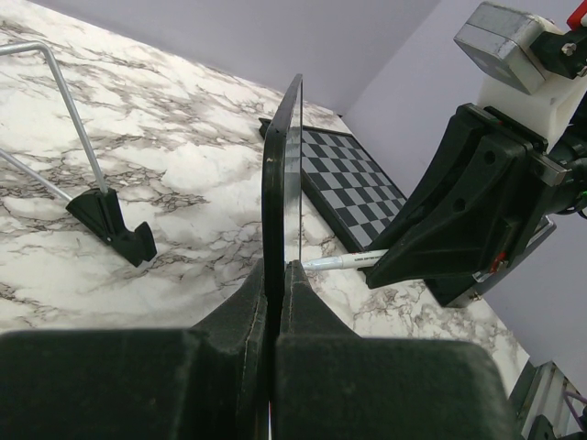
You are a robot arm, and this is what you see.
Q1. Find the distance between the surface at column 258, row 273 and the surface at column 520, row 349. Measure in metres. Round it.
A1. 0.73 m

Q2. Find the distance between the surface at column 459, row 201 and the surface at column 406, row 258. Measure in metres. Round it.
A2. 0.05 m

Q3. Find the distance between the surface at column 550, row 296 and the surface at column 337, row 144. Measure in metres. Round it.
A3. 0.52 m

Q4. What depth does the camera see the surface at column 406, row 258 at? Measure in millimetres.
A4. 245 mm

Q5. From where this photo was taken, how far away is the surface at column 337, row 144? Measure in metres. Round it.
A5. 0.72 m

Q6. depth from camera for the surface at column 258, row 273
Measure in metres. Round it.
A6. 0.13 m

